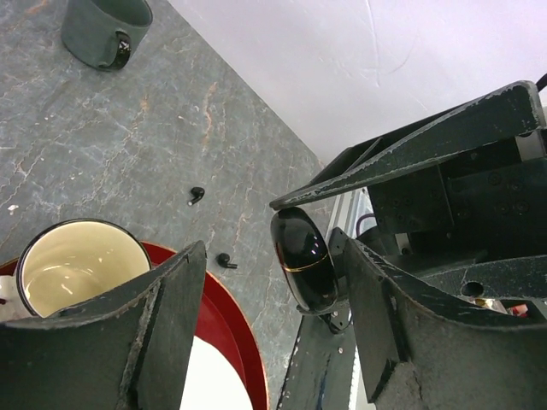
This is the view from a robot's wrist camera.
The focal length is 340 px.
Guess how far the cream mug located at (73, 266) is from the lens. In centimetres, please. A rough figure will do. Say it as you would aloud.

Thirty centimetres.

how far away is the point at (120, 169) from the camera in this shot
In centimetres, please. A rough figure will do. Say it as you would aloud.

Forty centimetres.

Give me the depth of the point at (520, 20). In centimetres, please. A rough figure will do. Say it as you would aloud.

Fifty-five centimetres.

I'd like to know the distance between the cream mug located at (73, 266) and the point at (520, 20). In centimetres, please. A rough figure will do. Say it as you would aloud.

Seventy-three centimetres.

